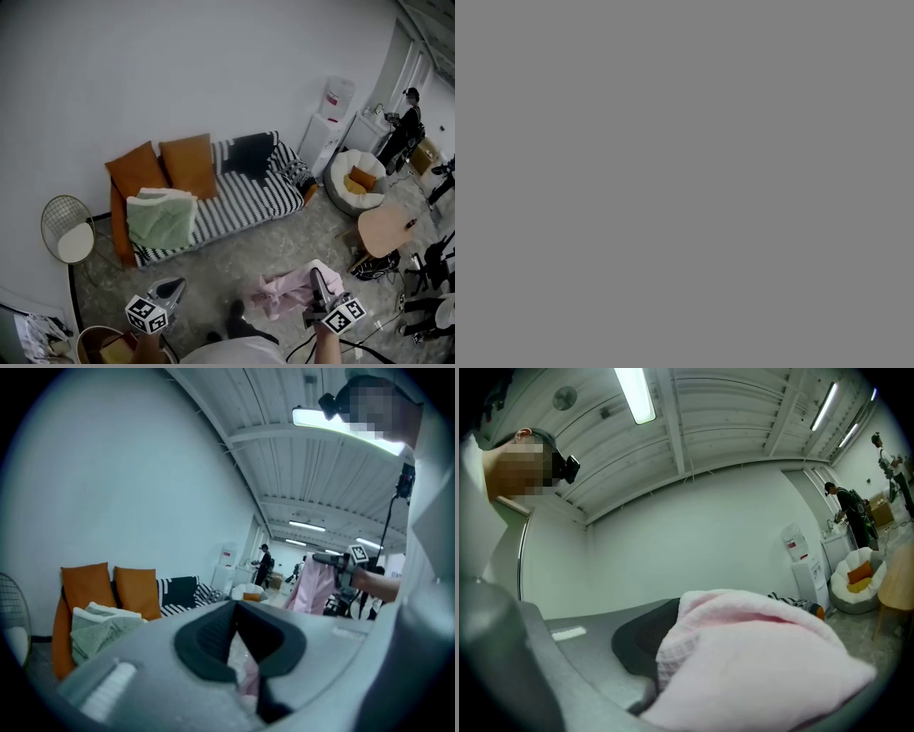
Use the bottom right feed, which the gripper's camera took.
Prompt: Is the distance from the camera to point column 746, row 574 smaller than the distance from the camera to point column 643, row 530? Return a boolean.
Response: true

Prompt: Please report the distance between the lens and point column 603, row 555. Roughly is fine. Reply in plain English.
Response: Point column 603, row 555 sits 1.6 metres from the camera.

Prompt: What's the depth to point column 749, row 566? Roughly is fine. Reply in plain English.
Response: Point column 749, row 566 appears at a camera distance of 1.3 metres.

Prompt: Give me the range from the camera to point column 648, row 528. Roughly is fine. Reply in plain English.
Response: The camera sees point column 648, row 528 at a depth of 1.6 metres.

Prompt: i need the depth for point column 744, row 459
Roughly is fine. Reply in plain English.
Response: Along the camera's viewing axis, point column 744, row 459 is 1.5 metres out.

